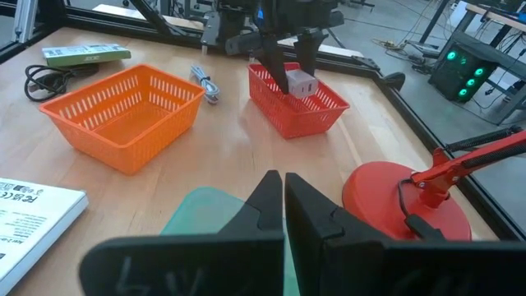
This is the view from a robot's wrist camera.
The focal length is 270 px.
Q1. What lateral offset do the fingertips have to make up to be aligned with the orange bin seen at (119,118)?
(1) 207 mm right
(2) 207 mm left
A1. (2) 207 mm left

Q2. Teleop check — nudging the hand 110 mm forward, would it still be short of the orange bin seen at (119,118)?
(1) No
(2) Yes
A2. (2) Yes

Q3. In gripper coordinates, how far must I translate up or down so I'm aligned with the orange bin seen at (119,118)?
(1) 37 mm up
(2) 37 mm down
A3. (2) 37 mm down

